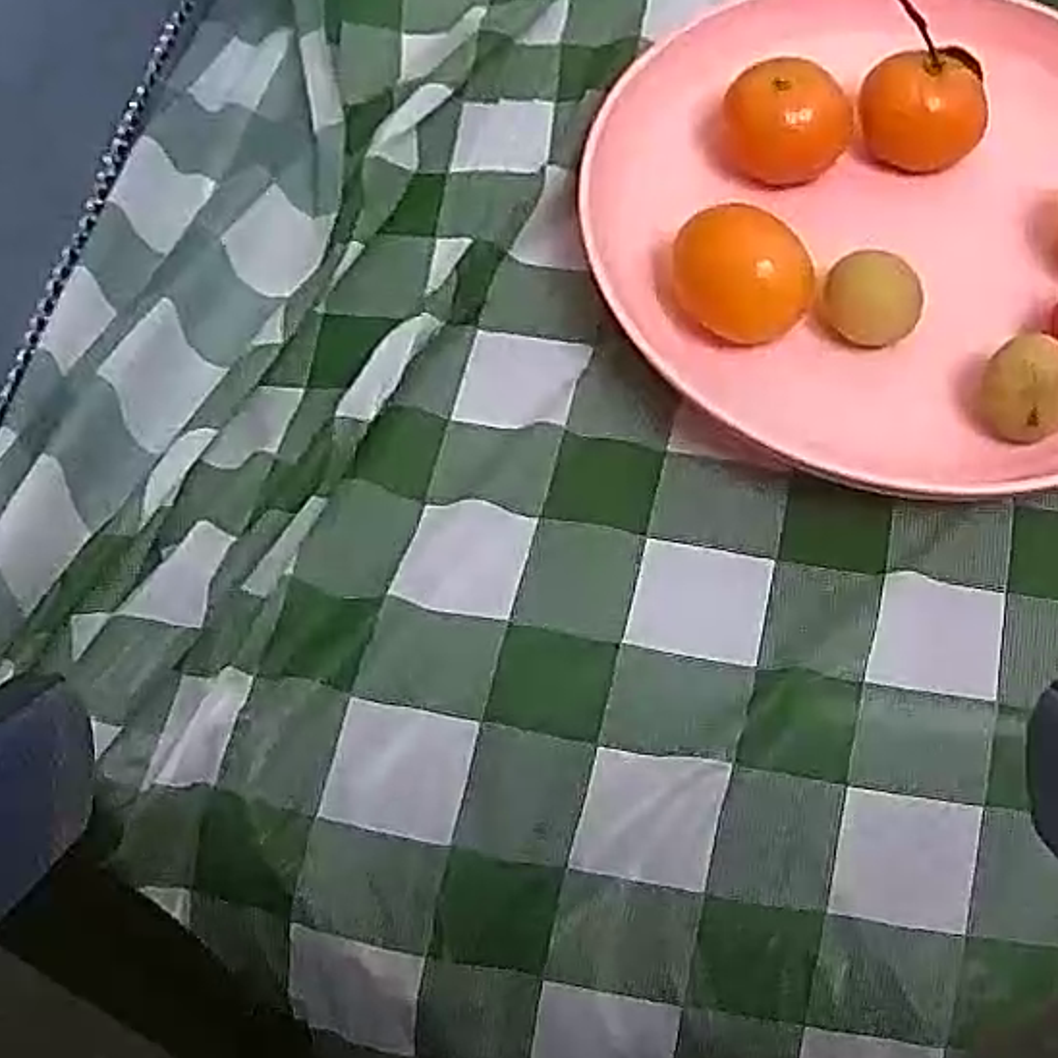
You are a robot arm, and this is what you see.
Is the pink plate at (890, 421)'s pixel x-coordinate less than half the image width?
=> no
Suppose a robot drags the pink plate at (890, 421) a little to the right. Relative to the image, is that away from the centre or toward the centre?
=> away from the centre
